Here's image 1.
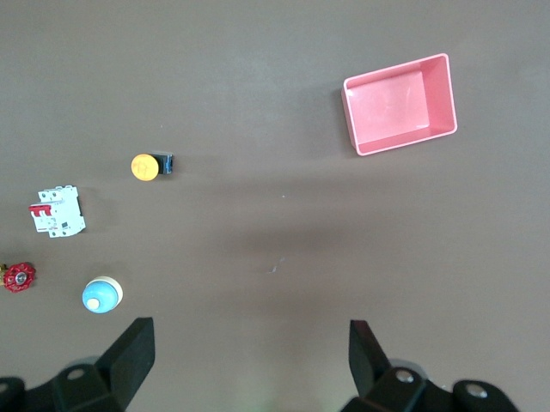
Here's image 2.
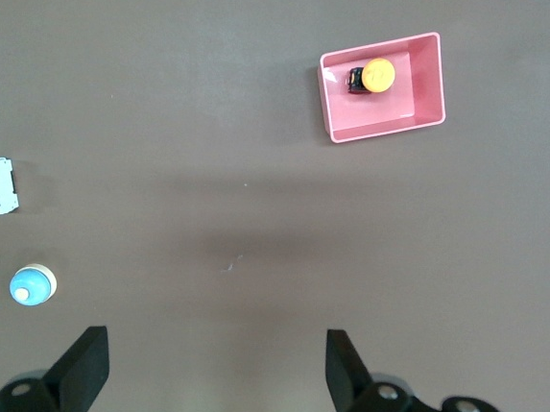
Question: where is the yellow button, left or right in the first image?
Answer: left

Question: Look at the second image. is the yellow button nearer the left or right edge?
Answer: right

